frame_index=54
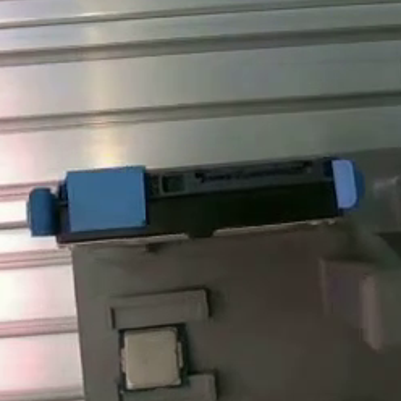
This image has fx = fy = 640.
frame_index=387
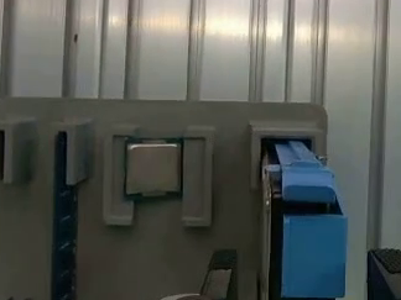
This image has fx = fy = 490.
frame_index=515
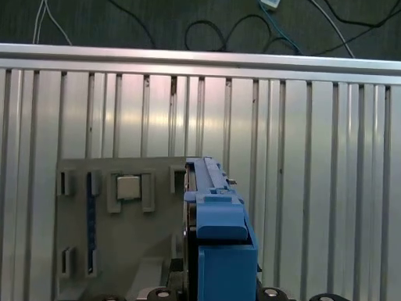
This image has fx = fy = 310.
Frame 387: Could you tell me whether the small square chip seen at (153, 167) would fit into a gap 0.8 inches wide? No.
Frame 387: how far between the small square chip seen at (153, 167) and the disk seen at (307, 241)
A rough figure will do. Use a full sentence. The vector from the small square chip seen at (153, 167) to the disk seen at (307, 241) has a length of 6 inches.
